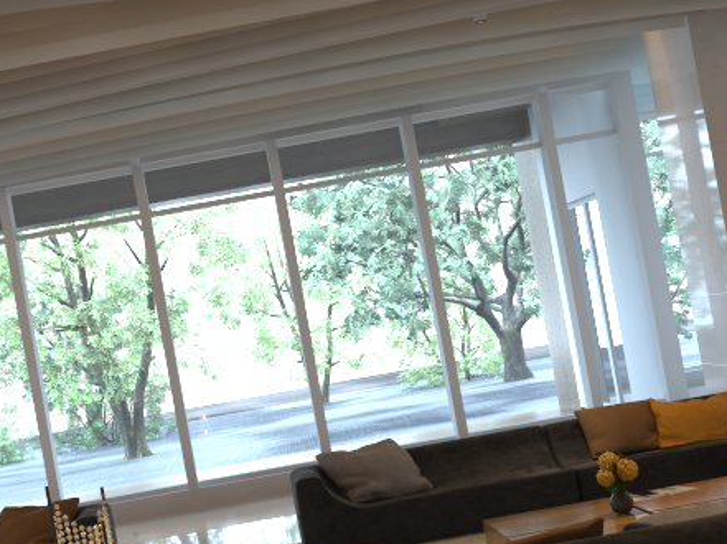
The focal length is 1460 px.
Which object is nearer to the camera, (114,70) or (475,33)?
(114,70)

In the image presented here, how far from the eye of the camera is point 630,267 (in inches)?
598

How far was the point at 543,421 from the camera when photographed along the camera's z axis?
14949 mm

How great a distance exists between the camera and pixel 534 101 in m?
15.1

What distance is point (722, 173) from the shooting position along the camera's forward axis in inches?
495

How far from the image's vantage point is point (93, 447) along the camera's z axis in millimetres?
14592

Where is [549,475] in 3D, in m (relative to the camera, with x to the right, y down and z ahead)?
(1.25, 1.37, 9.95)

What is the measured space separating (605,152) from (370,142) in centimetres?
240

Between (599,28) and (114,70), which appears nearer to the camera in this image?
(114,70)

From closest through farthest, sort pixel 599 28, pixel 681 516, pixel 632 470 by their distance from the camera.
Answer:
pixel 681 516 < pixel 632 470 < pixel 599 28

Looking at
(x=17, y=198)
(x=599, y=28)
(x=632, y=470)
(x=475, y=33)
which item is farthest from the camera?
(x=17, y=198)

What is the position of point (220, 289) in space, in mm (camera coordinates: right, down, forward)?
(-1459, 176, 14794)

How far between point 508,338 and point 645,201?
75.6 inches

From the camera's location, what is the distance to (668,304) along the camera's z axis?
15.0 m

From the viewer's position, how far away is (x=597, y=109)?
15.2m

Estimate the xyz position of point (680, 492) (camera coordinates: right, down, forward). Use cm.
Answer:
(187, 131, 885)

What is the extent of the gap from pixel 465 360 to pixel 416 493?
4808mm

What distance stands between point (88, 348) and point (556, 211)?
16.2ft

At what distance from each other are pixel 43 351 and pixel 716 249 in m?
6.55

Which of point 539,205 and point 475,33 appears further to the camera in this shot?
point 539,205

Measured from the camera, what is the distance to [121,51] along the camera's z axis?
399 inches

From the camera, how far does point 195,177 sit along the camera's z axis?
14823 millimetres

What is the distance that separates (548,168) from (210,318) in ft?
12.2
